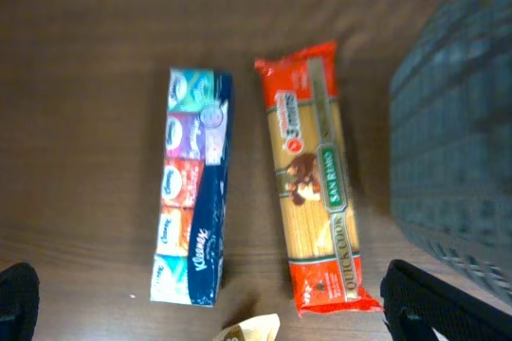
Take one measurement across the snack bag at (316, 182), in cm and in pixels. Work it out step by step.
Physical size ≈ 30.2 cm
Endpoints: (294, 53), (339, 309)
Size in the image = √((339 − 294)² + (309 − 53)²) = 260 px
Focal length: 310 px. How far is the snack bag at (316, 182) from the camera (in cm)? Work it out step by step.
Distance = focal length × physical size / size in the image = 310 × 30.2 / 260 = 36.0 cm
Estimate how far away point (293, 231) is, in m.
0.35
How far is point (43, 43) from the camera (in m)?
0.46
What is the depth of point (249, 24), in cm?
41.8
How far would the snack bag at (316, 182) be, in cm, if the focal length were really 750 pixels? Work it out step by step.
Distance = focal length × physical size / size in the image = 750 × 30.2 / 260 = 87.1 cm
